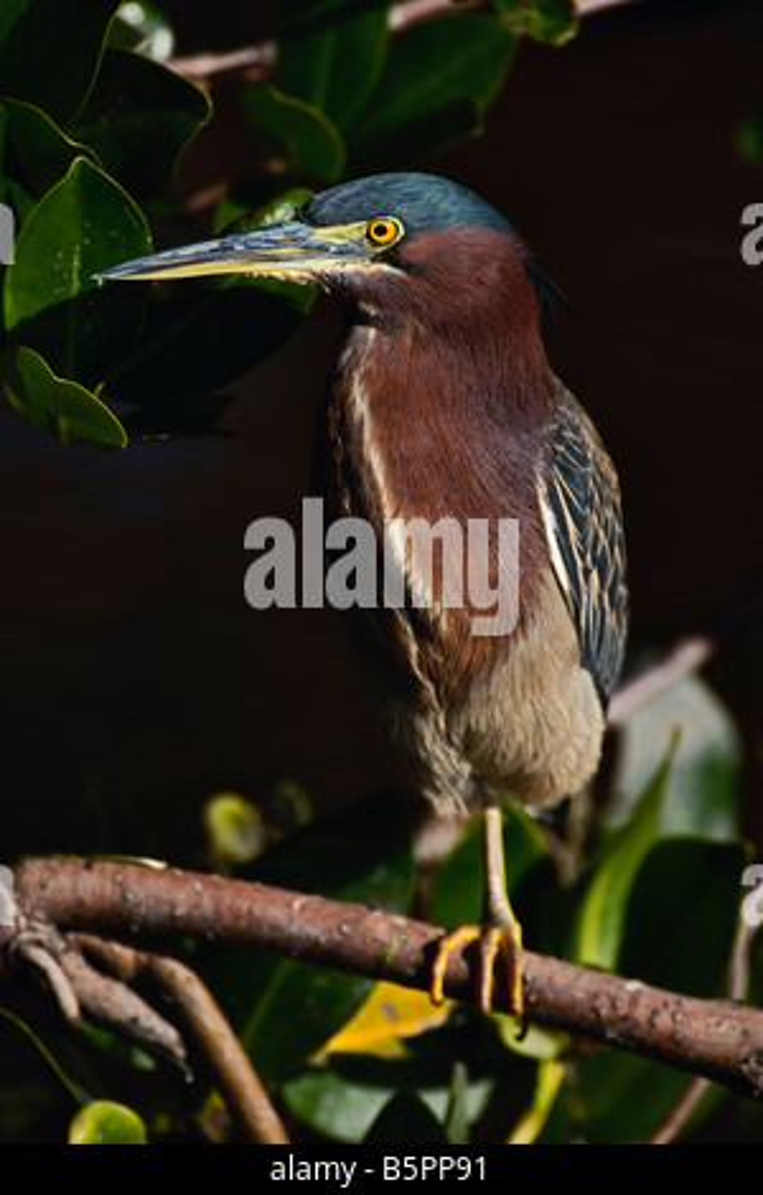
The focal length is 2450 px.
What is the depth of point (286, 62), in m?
0.71
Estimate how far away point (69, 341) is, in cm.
61.0
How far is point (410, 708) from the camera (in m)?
0.72
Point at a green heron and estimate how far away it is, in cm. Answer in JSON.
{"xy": [464, 464], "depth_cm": 67.3}
